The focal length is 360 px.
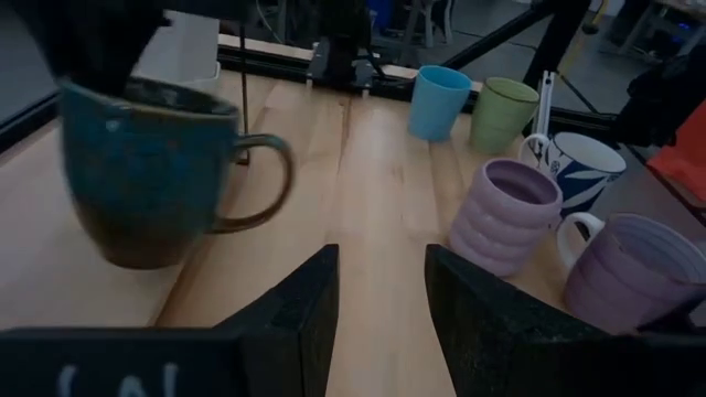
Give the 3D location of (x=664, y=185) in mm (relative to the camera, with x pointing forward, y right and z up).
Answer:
(2790, 2445, 127)

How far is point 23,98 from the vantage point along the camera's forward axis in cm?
46.7

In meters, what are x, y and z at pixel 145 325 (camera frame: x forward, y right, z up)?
(0.247, -0.147, -0.087)

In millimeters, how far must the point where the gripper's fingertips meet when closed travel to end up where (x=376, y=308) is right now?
247

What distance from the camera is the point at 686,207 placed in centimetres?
258.9

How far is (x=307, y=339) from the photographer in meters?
0.064

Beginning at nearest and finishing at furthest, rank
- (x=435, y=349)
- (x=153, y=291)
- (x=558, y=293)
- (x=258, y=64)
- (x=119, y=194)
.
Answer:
(x=119, y=194), (x=153, y=291), (x=435, y=349), (x=558, y=293), (x=258, y=64)

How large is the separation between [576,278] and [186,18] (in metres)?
0.592

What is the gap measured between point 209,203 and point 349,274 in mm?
186

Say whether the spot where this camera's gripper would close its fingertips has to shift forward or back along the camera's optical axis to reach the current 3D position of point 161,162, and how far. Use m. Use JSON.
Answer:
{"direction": "forward", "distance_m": 0.074}

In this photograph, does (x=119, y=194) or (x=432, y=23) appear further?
(x=432, y=23)

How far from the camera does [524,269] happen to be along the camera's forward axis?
0.412m

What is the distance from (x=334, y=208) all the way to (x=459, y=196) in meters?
0.182

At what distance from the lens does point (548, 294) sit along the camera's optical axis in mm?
389

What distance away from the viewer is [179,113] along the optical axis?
17.7cm

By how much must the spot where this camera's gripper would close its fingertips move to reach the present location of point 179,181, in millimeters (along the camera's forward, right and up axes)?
(83, -105, 30)

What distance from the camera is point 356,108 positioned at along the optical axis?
64.7 centimetres

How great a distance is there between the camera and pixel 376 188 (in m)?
0.481

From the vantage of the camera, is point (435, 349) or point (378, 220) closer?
point (435, 349)

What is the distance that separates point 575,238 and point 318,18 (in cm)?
51.5

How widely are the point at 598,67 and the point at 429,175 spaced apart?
14.846 ft

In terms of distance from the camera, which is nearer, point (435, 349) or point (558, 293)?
point (435, 349)

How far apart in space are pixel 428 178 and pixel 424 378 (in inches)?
11.50

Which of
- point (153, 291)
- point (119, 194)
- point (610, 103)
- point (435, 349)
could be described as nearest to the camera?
point (119, 194)

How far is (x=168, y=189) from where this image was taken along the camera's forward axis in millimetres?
192

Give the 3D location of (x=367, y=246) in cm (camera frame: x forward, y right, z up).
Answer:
(39.9, 1.4, -5.0)

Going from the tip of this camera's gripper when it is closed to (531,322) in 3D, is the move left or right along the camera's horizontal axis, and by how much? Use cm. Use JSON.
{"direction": "right", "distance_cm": 2.0}
